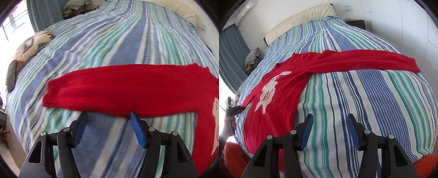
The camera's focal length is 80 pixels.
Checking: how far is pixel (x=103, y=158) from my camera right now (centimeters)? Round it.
9
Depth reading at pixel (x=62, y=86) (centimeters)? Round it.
15
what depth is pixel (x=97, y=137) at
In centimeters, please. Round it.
10
